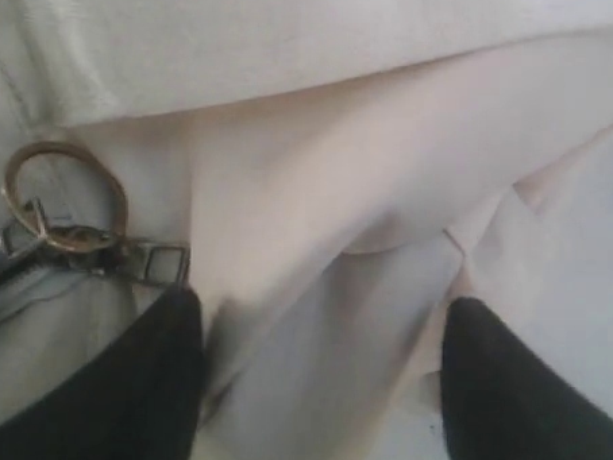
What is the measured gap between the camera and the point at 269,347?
0.124m

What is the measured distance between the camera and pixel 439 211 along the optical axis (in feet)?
0.395

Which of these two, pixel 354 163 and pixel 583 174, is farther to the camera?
pixel 583 174

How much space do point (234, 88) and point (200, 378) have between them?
0.051 m

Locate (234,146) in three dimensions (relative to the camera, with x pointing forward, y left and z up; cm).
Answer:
(12.8, 1.4, 1.6)

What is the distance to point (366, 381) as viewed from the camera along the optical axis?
0.423 feet

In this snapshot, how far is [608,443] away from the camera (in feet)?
0.253

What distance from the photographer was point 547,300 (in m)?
0.190

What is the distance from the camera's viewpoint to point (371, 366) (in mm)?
129

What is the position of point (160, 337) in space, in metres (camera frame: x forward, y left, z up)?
(0.098, 0.021, -0.015)

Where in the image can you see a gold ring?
[64,197]

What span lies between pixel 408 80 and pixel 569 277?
98 mm

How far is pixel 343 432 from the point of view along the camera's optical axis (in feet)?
0.426

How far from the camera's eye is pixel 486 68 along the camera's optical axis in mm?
113

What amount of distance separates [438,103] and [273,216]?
0.116 feet

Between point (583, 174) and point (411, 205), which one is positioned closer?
point (411, 205)

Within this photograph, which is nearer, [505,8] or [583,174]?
[505,8]
